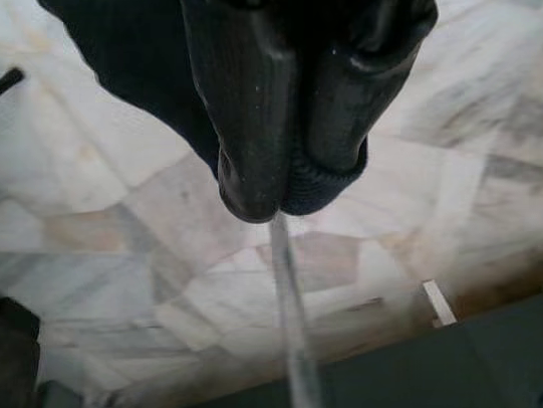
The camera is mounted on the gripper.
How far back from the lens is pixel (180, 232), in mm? 1032 mm.
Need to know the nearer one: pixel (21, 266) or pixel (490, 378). Should be pixel (490, 378).
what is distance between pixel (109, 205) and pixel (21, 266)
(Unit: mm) About 334 mm.
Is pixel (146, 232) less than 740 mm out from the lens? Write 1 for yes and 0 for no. 0
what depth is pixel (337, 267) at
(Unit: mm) It's about 1183 mm away.
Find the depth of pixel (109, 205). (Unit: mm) Roughly 957 mm.
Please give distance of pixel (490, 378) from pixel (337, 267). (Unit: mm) Just about 472 mm.
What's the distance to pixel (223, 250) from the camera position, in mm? Depth: 1093 mm.
